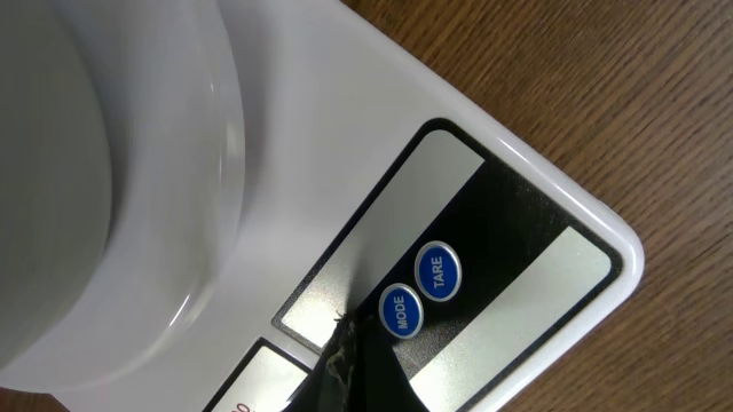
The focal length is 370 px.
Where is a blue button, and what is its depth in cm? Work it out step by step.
Pixel: (439, 274)
Opposite edges: (415, 271), (460, 271)
Apparent size = 460 − 415 = 45 px
Actual size ≈ 1.1 cm
Distance = focal length × actual size ÷ apparent size = 370 × 1.1 ÷ 45 = 9.0 cm
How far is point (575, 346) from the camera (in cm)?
10.3
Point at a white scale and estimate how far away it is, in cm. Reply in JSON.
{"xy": [364, 172], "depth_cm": 8.5}
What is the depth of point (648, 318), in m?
0.097
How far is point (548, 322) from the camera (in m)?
0.087
